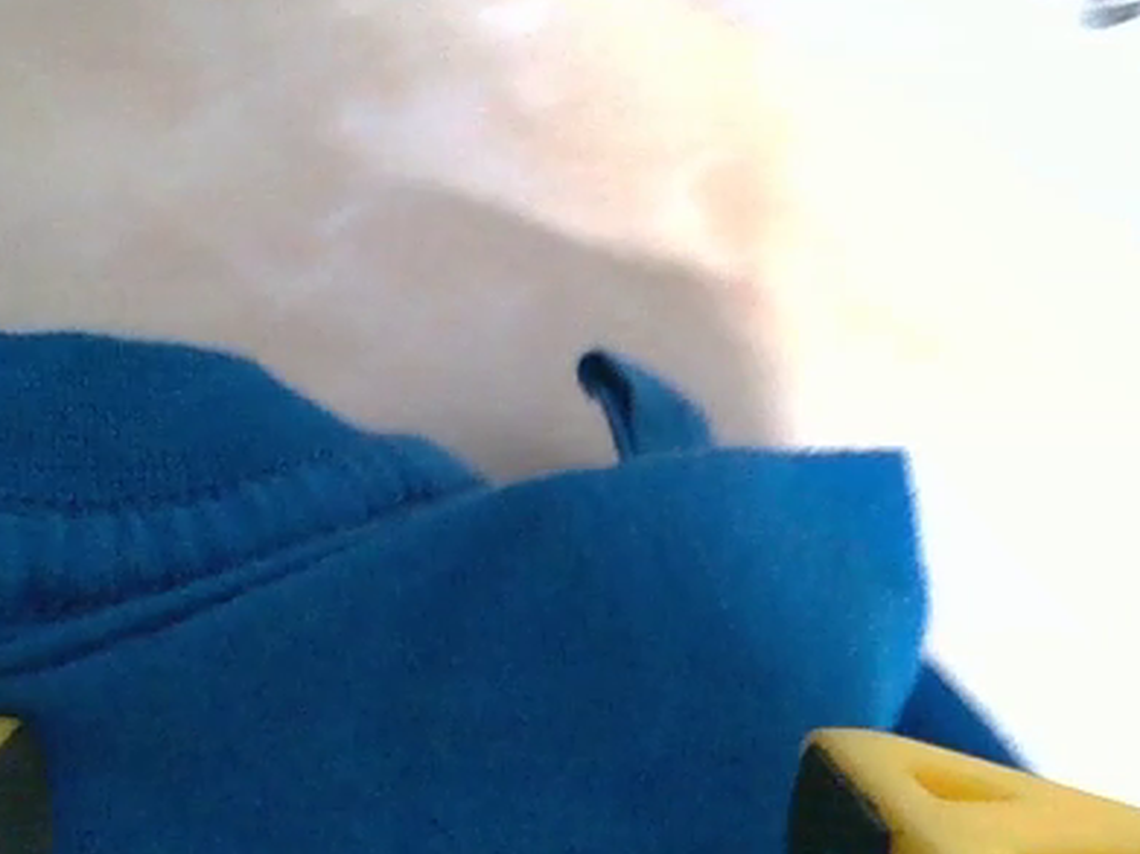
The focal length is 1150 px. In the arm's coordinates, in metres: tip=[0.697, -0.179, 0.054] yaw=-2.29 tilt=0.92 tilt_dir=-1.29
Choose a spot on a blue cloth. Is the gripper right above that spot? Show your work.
Blue cloth: at (421, 747)
Spot straight below the gripper: (327, 770)
Gap right in the image ~ 0.009 m
Gap up in the image ~ 0.002 m
Image right, in the arm's axes = (cos(yaw), sin(yaw)) = (cos(-2.29), sin(-2.29)) = (-0.659, -0.752)
Image up, in the arm's axes = (-sin(yaw), cos(yaw)) = (0.752, -0.659)
Move = gap right * image right + gap up * image up = 0.009 * (-0.659, -0.752) + 0.002 * (0.752, -0.659) = (-0.004, -0.008) m
Goal = tip + move = (0.697, -0.179) + (-0.004, -0.008) = (0.693, -0.187) m
Distance to move = sqrt((-0.004)**2 + (-0.008)**2) = 0.009 m
Lined up (within 0.02 m)? 0.009 < 0.02, so yes
